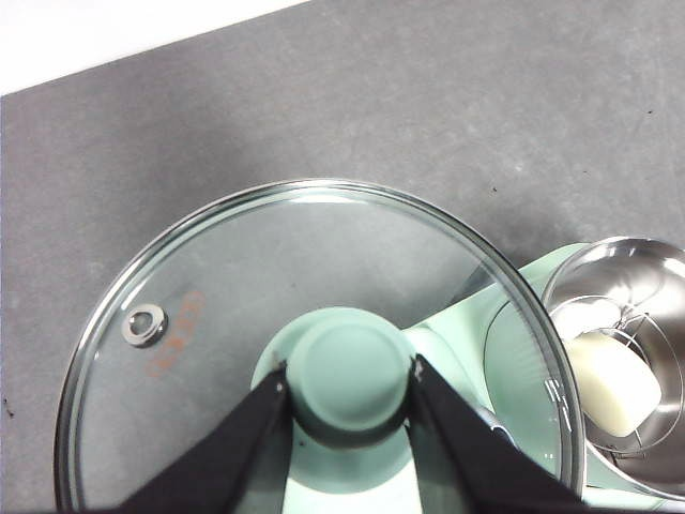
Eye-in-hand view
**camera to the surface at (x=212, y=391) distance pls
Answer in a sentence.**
It's 347 millimeters away.

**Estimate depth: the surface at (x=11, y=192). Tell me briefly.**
Looks like 425 millimeters.

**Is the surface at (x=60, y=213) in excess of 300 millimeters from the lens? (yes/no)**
yes

